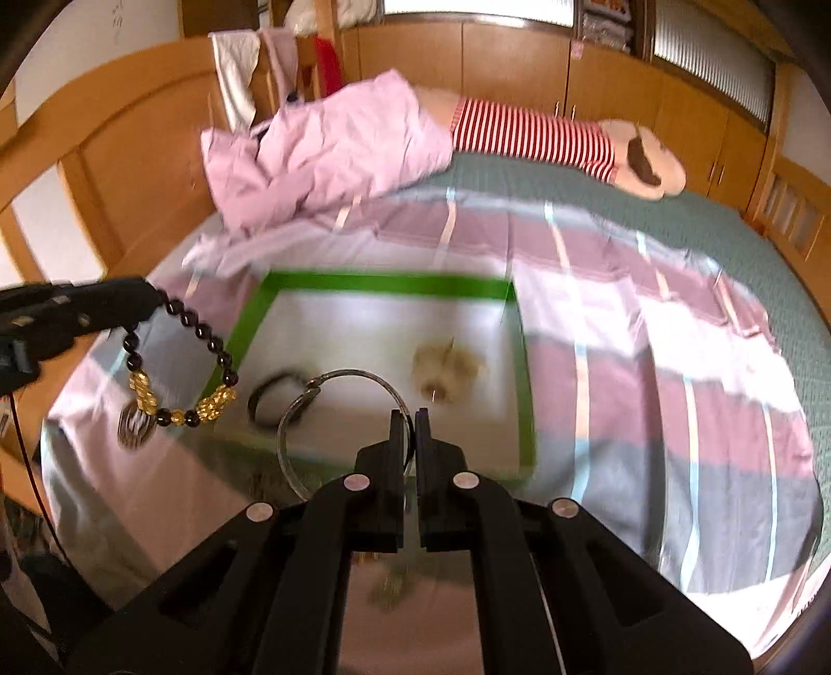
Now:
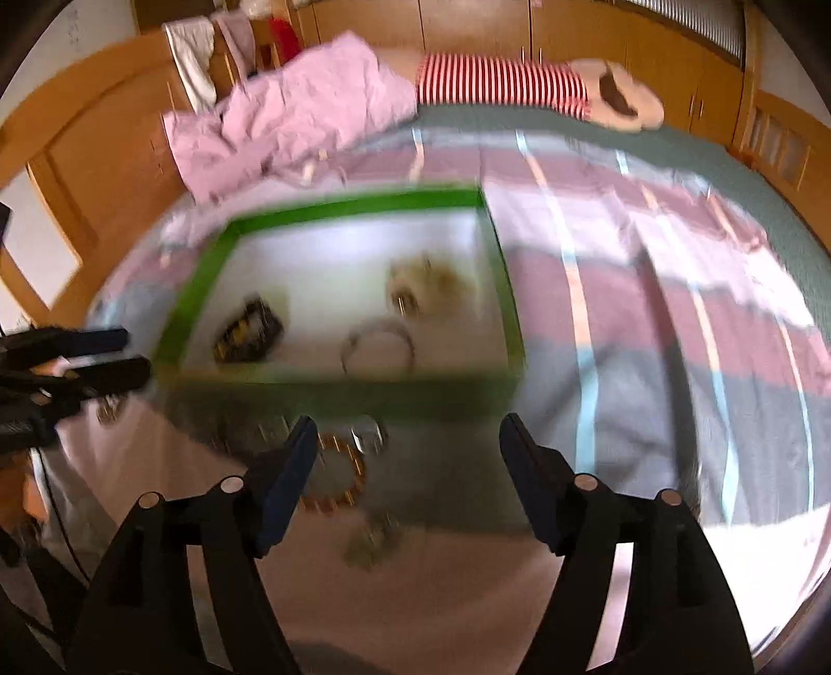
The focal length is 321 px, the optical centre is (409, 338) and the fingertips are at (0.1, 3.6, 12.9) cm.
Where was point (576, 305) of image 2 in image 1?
[581, 397]
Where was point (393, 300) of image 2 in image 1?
[419, 380]
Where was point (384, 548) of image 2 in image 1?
[401, 594]
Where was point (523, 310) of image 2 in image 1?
[536, 404]
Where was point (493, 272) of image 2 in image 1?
[514, 365]
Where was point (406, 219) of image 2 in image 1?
[438, 300]
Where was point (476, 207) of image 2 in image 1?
[505, 300]
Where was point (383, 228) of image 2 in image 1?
[416, 305]
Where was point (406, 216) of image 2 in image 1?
[439, 298]
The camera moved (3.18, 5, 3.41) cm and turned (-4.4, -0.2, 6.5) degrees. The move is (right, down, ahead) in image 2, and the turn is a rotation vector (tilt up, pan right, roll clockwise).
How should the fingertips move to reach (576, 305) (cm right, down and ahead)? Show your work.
Same point in image 1: (581, 397)
Lens distortion: too large to triangulate
Depth ≈ 26.6 cm
Right of the camera ≈ 15.3 cm
Down from the camera ≈ -3.1 cm
Offset = (right, down, depth) - fingertips = (15.3, -3.1, 26.6) - (0.1, 3.6, 12.9) = (15.2, -6.7, 13.7) cm
Between the fingers? no
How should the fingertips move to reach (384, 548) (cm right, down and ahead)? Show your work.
Same point in image 1: (401, 594)
Lens distortion: too large to triangulate
Depth ≈ 17.1 cm
Right of the camera ≈ -1.6 cm
Down from the camera ≈ 13.3 cm
Offset = (right, down, depth) - fingertips = (-1.6, 13.3, 17.1) - (0.1, 3.6, 12.9) = (-1.7, 9.7, 4.2) cm
Between the fingers? no
